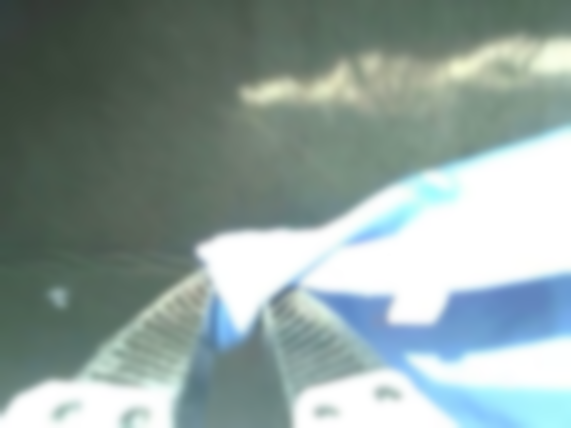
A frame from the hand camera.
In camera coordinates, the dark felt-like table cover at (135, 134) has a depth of 9.3 inches.
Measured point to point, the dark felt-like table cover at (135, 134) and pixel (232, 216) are 2.9 inches apart.
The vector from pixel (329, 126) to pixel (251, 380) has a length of 6.1 inches.
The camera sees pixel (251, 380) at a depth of 9.5 inches.
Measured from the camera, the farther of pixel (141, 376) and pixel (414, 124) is pixel (414, 124).
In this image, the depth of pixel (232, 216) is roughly 9.1 inches.
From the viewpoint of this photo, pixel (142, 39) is 9.1 inches away.
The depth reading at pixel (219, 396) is 9.6 inches.
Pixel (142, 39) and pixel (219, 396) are 8.4 inches apart.
